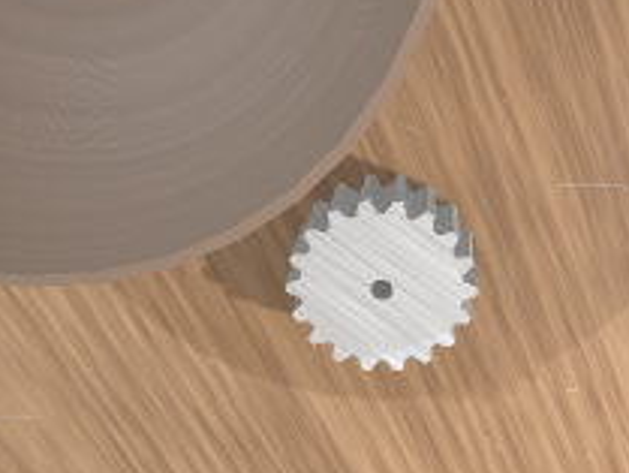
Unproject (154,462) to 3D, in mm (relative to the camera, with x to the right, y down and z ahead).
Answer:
(-53, 76, 305)

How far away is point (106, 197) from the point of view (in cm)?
22.9

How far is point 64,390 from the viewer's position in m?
0.298

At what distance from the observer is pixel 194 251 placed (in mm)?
206

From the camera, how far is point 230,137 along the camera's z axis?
0.735 feet

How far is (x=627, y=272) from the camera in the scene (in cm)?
25.8

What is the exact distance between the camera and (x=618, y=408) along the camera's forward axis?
10.87 inches

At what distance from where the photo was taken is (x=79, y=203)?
229 mm

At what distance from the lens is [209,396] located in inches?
11.52
